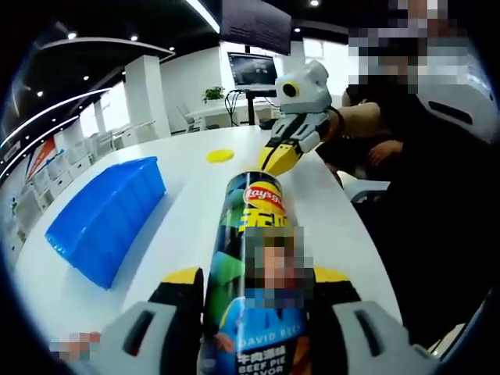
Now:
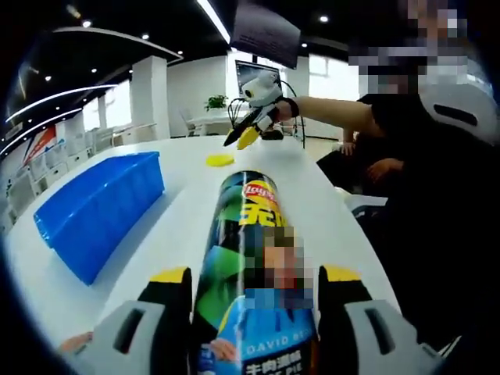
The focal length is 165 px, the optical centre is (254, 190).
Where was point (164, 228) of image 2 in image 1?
[170, 229]
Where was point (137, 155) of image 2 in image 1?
[137, 161]
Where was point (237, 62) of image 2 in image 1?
[229, 53]
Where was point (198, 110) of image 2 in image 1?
[196, 103]
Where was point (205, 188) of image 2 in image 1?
[206, 185]
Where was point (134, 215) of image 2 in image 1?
[141, 219]
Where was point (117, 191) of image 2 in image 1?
[122, 200]
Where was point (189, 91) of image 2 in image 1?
[185, 86]
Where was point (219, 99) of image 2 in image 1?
[216, 91]
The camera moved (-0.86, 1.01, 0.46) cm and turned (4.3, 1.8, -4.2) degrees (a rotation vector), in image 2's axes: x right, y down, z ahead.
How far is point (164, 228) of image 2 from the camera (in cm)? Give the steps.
In image 1: (170, 229)
Lens distortion: too large to triangulate
Depth by eye ≈ 18.8 cm
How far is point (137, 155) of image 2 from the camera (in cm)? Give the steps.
In image 1: (137, 161)
Lens distortion: too large to triangulate
Depth by eye ≈ 23.9 cm
